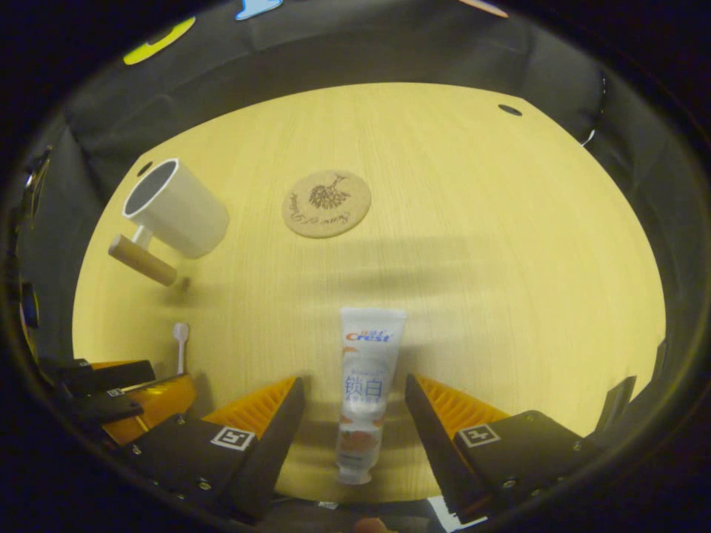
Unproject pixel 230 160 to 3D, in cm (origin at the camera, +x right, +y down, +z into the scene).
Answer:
(-16.7, -16.3, 25.7)

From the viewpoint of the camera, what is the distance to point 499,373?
0.423ft

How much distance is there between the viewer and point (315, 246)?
184 mm

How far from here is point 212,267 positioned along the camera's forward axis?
0.188m

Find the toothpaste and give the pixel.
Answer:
(364, 385)

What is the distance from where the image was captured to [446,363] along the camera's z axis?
13.8cm

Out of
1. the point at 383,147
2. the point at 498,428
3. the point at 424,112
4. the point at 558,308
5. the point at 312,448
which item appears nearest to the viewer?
the point at 498,428

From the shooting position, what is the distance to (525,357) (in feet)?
0.427

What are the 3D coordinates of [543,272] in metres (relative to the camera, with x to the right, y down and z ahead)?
(0.159, 0.004, 0.155)

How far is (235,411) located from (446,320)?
14.4cm

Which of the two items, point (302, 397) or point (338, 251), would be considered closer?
point (302, 397)

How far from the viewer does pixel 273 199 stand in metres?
0.211

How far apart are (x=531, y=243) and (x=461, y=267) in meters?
0.080

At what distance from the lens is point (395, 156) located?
221mm

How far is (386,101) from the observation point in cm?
29.3

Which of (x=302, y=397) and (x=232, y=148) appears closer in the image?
(x=302, y=397)

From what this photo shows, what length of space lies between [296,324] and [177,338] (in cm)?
11.8

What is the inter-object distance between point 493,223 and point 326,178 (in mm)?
160
